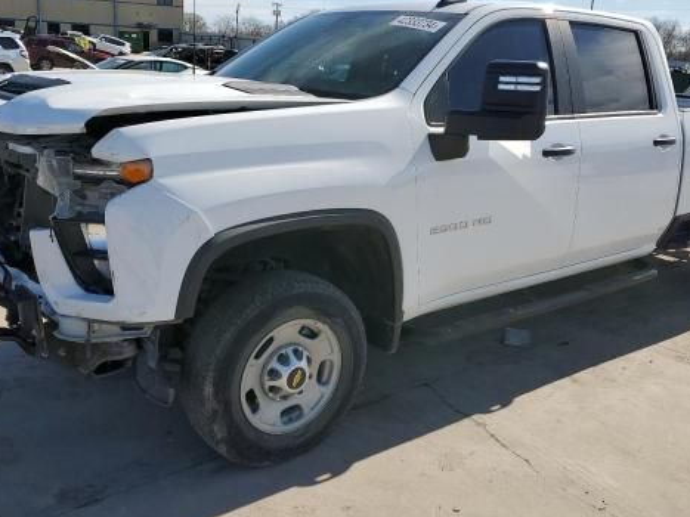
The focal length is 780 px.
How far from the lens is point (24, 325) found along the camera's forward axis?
303 cm

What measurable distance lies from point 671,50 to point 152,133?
237 ft

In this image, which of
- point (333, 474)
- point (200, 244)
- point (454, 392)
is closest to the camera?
point (200, 244)

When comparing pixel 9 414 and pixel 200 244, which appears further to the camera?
pixel 9 414

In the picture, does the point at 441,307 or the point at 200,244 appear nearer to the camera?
the point at 200,244

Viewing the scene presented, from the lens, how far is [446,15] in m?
3.78

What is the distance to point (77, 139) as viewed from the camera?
2.84 m

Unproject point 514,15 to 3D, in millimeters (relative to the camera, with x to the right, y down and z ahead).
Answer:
(869, -1242, 3894)

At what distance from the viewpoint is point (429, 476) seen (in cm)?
335

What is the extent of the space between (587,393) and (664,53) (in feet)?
7.52

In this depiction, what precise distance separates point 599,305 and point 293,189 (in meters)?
3.43

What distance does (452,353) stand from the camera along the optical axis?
4.69 metres

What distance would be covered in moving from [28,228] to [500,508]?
2.24 m

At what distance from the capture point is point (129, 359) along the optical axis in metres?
3.11

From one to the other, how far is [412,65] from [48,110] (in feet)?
5.27

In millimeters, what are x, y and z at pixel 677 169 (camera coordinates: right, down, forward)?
(2077, -558, 4771)

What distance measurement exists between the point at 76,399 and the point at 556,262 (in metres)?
2.62

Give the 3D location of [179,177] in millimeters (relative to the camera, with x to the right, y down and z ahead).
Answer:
(-578, -283, 2723)

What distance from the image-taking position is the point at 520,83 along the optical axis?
3042 millimetres

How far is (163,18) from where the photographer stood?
7656 cm

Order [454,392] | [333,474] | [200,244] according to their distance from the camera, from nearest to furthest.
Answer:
[200,244], [333,474], [454,392]

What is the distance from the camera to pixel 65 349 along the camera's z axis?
119 inches

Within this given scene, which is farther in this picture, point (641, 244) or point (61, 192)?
point (641, 244)
